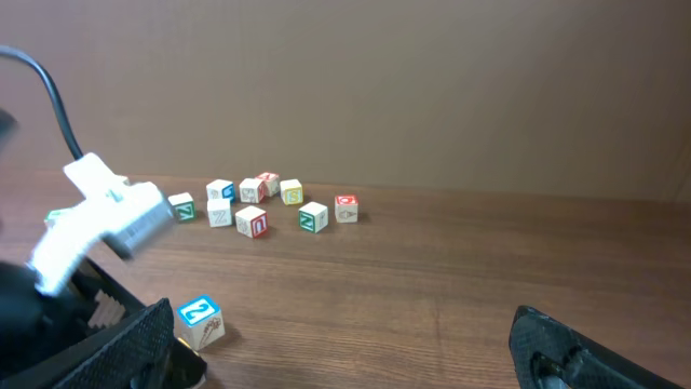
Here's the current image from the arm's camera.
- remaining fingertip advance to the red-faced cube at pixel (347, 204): 38.1 cm
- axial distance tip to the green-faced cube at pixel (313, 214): 35.2 cm
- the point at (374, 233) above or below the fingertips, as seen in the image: above
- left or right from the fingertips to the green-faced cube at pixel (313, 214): left
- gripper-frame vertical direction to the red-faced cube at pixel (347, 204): down
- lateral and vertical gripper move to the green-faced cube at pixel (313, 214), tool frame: left by 4.1 cm / down by 15.4 cm
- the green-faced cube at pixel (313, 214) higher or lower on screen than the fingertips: higher
